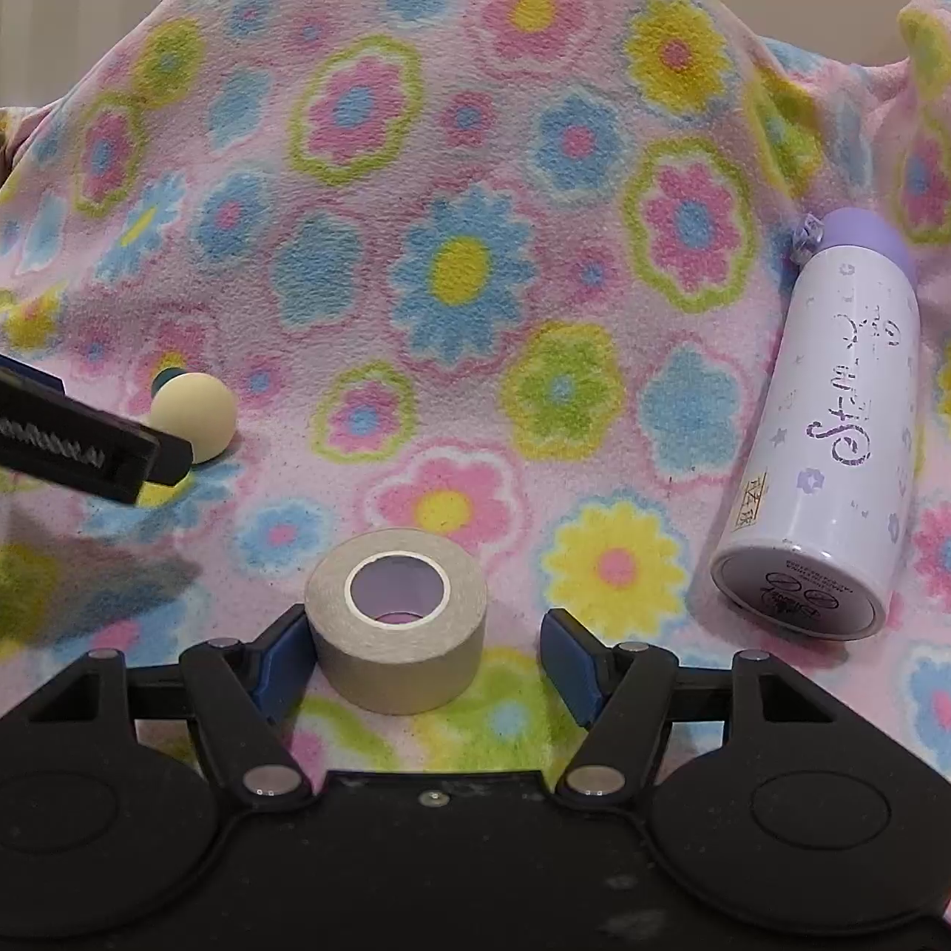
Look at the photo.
Prompt: Grasp planning: width of the beige tape roll? Tell me briefly.
Response: My estimate is 3.9 cm.

Prompt: The lilac cap located at 848,225 or the beige tape roll: which one is nearer the camera? Tell me briefly.
Response: The beige tape roll is closer to the camera.

